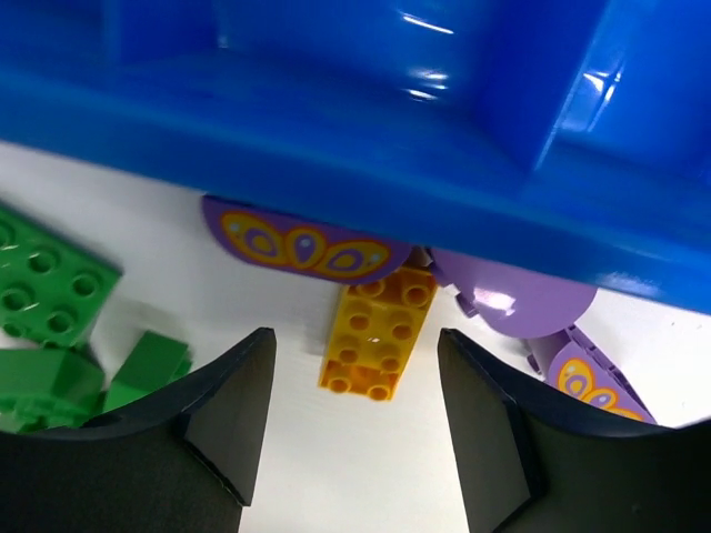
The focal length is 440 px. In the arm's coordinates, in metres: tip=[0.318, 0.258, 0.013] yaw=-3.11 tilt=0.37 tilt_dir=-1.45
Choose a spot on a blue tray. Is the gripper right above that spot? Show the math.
Blue tray: at (531, 133)
Where the gripper would land: (356, 319)
Offset right in the picture ≈ 0.037 m
Offset up in the picture ≈ 0.072 m
Picture right, in the arm's axes = (cos(yaw), sin(yaw)) = (cos(-3.11), sin(-3.11)) = (-1.000, -0.032)
Picture up, in the arm's axes = (-sin(yaw), cos(yaw)) = (0.032, -1.000)
Move = offset right × picture right + offset up × picture up = 0.037 × (-1.000, -0.032) + 0.072 × (0.032, -1.000) = (-0.035, -0.073) m
Goal = tip + move = (0.318, 0.258) + (-0.035, -0.073) = (0.283, 0.185) m
Length of the move = √((-0.035)² + (-0.073)²) = 0.081 m
Lined up (within 0.02 m)? 0.081 ≥ 0.02, so no
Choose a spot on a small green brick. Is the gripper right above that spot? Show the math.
Small green brick: at (56, 288)
Where the gripper would land: (356, 319)
Offset right in the picture ≈ -0.110 m
Offset up in the picture ≈ 0.010 m
Picture right, in the arm's axes = (cos(yaw), sin(yaw)) = (cos(-3.11), sin(-3.11)) = (-1.000, -0.032)
Picture up, in the arm's axes = (-sin(yaw), cos(yaw)) = (0.032, -1.000)
Move = offset right × picture right + offset up × picture up = -0.110 × (-1.000, -0.032) + 0.010 × (0.032, -1.000) = (0.110, -0.006) m
Goal = tip + move = (0.318, 0.258) + (0.110, -0.006) = (0.428, 0.252) m
Length of the move = √(0.110² + (-0.006)²) = 0.110 m
Lined up (within 0.02 m)? 0.110 ≥ 0.02, so no
